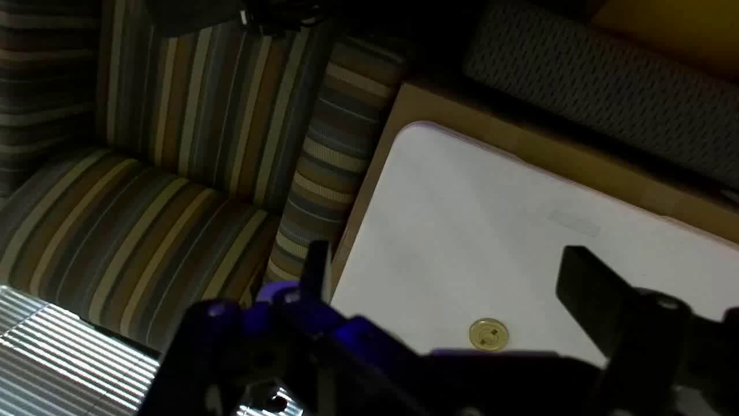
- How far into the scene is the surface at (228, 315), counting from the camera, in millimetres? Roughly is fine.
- Approximately 105 mm.
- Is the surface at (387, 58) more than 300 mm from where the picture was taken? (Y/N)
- Y
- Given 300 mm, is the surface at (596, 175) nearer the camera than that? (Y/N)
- N
